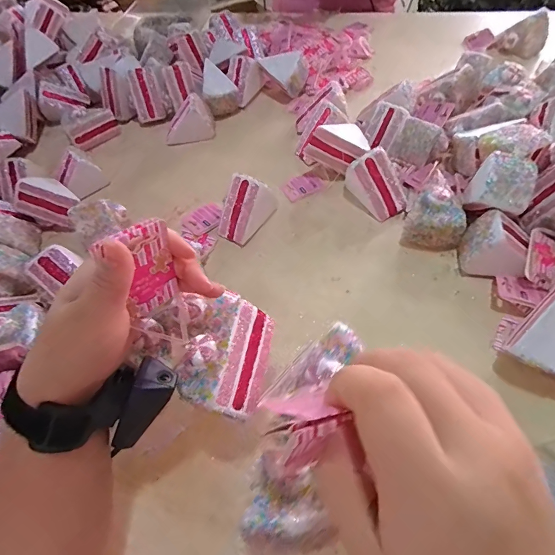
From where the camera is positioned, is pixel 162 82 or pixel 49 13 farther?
pixel 49 13

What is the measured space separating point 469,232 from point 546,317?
0.14m

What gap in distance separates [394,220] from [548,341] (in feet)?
0.78

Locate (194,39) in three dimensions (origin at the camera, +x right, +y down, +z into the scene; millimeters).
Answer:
(-163, -467, 721)

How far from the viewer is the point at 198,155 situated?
2.145 feet

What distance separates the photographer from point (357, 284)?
0.46 meters

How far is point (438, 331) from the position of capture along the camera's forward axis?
1.346 feet

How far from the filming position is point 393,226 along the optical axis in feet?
1.64

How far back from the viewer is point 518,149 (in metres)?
0.43

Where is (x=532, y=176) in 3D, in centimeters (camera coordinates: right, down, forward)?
(28.6, -11.3, 41.1)

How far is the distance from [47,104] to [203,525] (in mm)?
762

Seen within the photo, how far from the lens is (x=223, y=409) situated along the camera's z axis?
0.889 feet

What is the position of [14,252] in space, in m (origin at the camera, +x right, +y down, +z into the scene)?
(-0.357, -0.034, 0.499)

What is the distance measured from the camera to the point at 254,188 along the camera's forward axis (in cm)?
49.3

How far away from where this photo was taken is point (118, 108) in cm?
70.7

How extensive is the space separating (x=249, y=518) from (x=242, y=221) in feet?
1.18

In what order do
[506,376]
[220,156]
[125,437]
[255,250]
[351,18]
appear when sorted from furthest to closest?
[351,18]
[220,156]
[255,250]
[506,376]
[125,437]

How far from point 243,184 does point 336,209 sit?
0.454ft

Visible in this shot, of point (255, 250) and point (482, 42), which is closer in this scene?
point (255, 250)

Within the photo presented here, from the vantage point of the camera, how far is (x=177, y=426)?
14.96 inches

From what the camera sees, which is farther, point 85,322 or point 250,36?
point 250,36

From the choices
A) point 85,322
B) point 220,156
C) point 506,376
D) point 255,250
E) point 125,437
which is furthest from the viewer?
point 220,156

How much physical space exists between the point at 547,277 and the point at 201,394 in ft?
1.28
